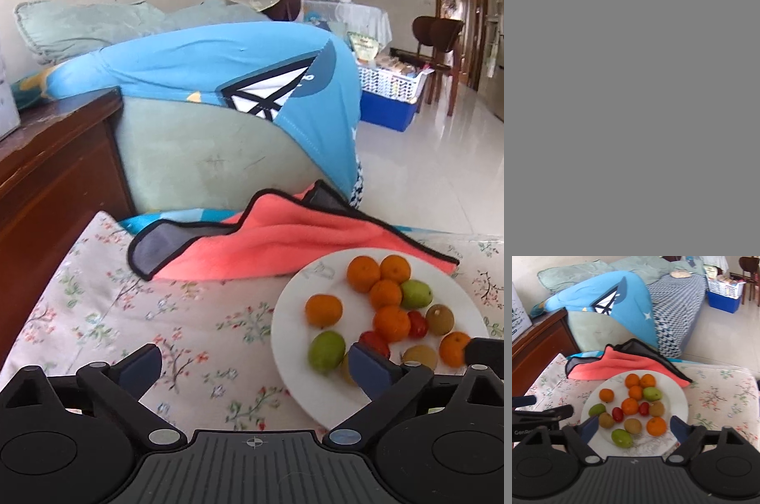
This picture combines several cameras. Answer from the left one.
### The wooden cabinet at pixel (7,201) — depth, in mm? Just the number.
205

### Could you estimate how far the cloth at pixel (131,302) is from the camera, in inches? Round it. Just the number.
12

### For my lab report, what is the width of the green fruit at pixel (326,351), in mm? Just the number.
28

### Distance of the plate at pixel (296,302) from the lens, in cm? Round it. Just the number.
27

